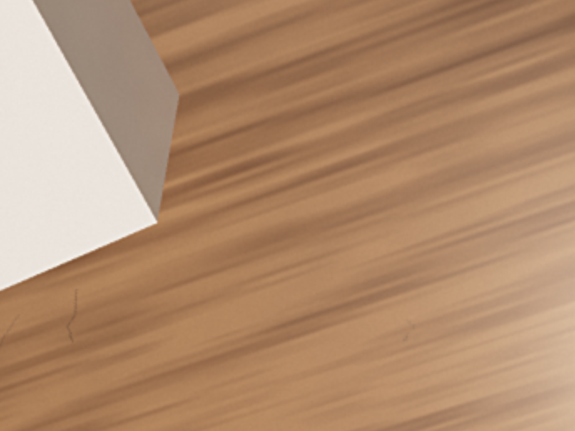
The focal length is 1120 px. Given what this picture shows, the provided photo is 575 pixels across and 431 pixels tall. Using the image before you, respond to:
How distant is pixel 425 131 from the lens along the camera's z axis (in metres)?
0.296

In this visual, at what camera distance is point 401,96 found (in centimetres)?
29.2

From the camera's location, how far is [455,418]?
0.336 meters

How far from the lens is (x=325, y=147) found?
29.7 cm

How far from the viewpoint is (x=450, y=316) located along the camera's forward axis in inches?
12.64

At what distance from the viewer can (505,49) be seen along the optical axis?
0.287 m

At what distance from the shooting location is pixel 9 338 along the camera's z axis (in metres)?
0.320
